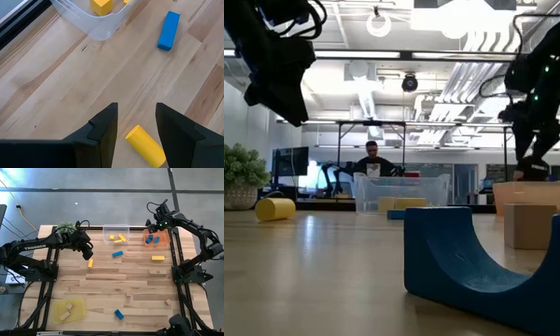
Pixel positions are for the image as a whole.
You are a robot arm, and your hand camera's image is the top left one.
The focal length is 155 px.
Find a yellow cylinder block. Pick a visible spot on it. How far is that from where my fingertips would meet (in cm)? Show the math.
Where the fingertips would meet: pixel (139, 110), depth ~ 11.0 cm
Yellow cylinder block: pixel (146, 147), depth ~ 22.2 cm
Ahead = object depth - fingertip depth = 22.2 - 11.0 = 11.2 cm
Right of the fingertips ~ 2.0 cm
Down from the fingertips ~ 7.2 cm
Distance = sqrt(ahead**2 + right**2 + down**2) = sqrt(11.2**2 + 2.0**2 + 7.2**2) = 13.5 cm
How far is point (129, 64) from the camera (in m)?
0.276
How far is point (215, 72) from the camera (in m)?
0.288
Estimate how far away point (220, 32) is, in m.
0.310
